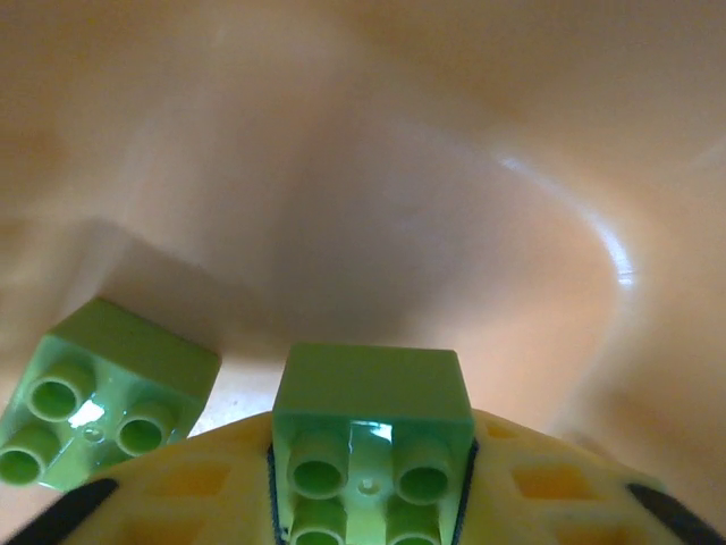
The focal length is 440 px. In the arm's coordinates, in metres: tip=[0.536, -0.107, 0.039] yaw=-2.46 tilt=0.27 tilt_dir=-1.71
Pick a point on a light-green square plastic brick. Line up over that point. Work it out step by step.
Light-green square plastic brick: at (373, 436)
Spot straight below the gripper: (368, 434)
Offset right in the image ~ -0.003 m
Offset up in the image ~ 0.013 m
Image right, in the arm's axes = (cos(yaw), sin(yaw)) = (cos(-2.46), sin(-2.46)) = (-0.777, -0.630)
Image up, in the arm's axes = (-sin(yaw), cos(yaw)) = (0.630, -0.777)
Move = offset right * image right + offset up * image up = -0.003 * (-0.777, -0.630) + 0.013 * (0.630, -0.777) = (0.011, -0.008) m
New position = tip + move = (0.536, -0.107) + (0.011, -0.008) = (0.547, -0.115) m
Distance to move = sqrt(0.011**2 + (-0.008)**2) = 0.014 m
Lined up before the move (within 0.02 m)? 0.014 < 0.02, so yes
